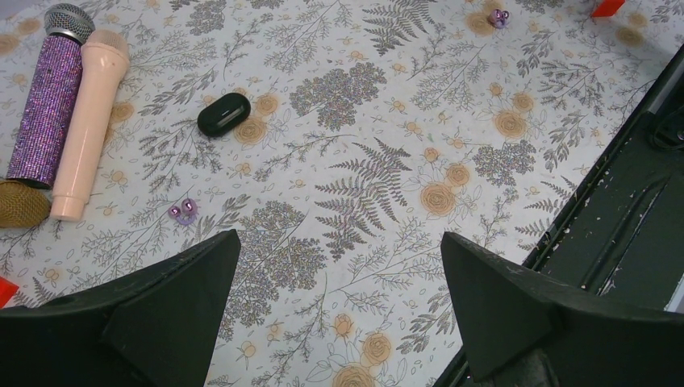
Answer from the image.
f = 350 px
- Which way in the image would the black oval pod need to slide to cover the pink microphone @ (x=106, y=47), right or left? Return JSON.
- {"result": "left"}
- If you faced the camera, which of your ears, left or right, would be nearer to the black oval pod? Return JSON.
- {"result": "right"}
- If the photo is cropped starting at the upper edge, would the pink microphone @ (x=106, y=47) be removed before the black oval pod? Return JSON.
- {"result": "yes"}
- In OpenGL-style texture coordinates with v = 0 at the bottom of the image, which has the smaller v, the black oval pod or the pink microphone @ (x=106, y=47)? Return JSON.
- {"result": "the black oval pod"}
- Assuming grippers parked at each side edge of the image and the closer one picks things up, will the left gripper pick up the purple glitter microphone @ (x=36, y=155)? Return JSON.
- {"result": "yes"}
